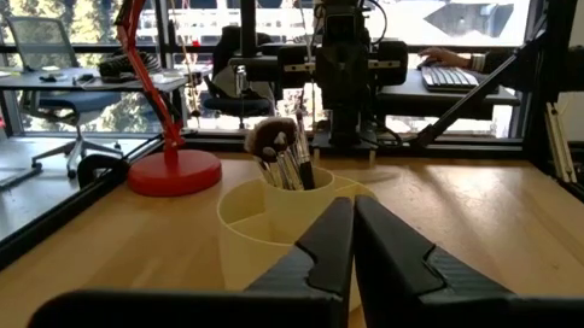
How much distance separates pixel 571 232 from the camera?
0.473m

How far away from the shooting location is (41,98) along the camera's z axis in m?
2.888

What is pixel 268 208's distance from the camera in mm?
335

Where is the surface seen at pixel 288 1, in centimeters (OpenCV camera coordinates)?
(-2.3, -131.4, 310.4)

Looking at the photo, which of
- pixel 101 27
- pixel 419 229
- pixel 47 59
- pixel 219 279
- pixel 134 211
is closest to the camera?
pixel 219 279

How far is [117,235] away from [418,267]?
0.486 metres

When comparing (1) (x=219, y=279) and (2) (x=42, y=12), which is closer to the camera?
(1) (x=219, y=279)

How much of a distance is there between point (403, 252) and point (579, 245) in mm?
501

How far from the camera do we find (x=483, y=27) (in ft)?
10.270

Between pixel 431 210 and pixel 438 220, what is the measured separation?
0.028 meters

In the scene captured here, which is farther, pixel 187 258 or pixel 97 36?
pixel 97 36

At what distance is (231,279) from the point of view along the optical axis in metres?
0.329

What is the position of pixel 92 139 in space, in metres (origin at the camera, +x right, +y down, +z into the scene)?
(-1.693, -0.213, 3.373)

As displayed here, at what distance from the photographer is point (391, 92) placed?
1010 millimetres

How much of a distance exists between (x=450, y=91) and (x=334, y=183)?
801 mm

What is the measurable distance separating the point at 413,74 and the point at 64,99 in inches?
101.69

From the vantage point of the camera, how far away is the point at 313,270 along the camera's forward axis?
0.212 feet

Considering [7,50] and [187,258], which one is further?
[7,50]

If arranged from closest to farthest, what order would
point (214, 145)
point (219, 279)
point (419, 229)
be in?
point (219, 279), point (419, 229), point (214, 145)

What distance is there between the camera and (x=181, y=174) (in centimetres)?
60.7

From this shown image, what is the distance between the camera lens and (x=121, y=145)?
3.359 m

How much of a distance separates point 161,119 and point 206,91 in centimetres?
275.0

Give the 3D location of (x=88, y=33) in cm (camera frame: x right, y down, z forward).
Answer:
(-178.8, -115.5, 345.1)
